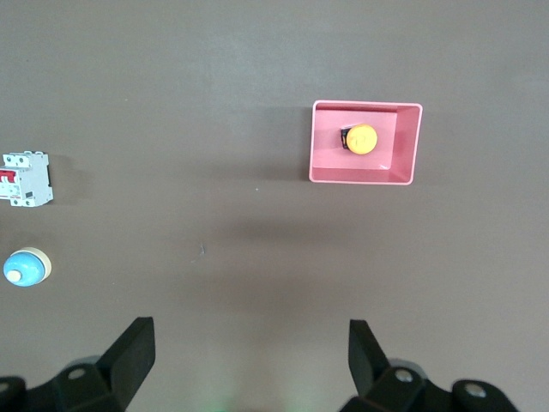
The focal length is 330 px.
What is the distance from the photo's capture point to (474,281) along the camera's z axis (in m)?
0.581

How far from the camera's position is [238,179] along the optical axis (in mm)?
528

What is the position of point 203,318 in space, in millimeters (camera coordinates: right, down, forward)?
(-132, 202, 599)

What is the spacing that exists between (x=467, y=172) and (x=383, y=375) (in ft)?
1.680

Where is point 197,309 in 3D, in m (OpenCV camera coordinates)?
(-0.142, 0.183, 0.594)

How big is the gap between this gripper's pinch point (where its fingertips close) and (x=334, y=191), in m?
0.394

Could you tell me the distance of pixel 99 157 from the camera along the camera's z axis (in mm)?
517

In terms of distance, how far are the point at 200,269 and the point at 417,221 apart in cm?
37.5

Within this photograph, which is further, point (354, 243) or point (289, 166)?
point (354, 243)

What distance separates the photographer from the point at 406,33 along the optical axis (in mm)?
470

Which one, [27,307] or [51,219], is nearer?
[51,219]

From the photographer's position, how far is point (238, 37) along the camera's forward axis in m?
0.471

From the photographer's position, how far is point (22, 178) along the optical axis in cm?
48.8

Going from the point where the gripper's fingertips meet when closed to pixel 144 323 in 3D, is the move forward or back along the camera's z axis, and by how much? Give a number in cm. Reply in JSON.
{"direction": "back", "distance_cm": 2.1}

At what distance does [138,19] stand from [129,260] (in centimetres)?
37.5

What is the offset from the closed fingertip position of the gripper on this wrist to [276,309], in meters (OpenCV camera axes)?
(0.011, 0.123, 0.430)

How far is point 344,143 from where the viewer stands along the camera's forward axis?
1.622ft

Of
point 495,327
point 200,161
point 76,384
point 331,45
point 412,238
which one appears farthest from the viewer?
point 495,327

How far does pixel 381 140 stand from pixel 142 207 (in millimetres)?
394

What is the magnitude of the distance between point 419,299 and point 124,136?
566mm

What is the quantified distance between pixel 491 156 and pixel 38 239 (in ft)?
2.476

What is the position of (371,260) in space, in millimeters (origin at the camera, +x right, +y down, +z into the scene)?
(162, 91, 568)

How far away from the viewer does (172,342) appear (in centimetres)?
61.3

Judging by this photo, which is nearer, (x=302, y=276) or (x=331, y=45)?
(x=331, y=45)

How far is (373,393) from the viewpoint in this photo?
9.7 cm

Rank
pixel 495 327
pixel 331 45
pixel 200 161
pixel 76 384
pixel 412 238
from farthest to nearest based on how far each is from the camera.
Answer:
pixel 495 327 → pixel 412 238 → pixel 200 161 → pixel 331 45 → pixel 76 384

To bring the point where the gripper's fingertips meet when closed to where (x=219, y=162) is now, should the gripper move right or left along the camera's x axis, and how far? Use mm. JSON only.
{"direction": "left", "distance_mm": 79}
